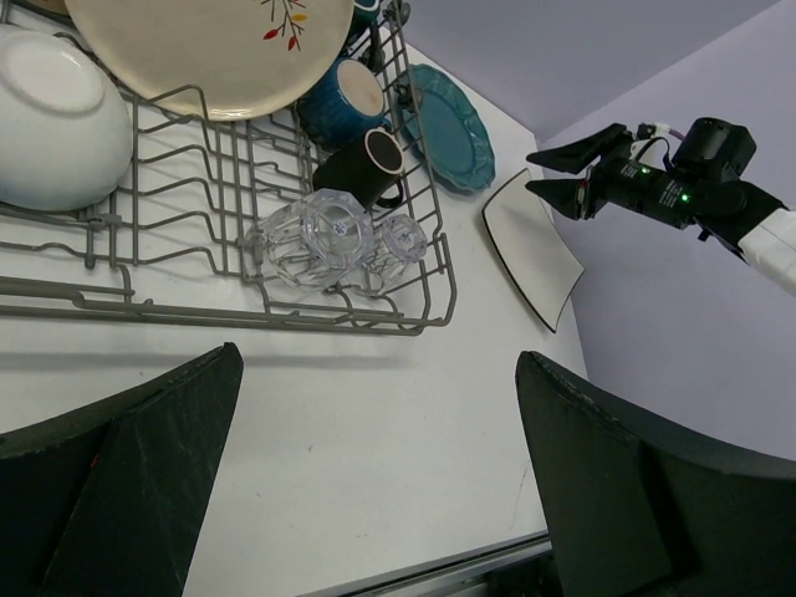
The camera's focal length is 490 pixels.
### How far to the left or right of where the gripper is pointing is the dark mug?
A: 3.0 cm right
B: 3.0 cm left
B: 3.0 cm left

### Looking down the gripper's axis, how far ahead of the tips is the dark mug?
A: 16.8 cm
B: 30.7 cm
B: 30.7 cm

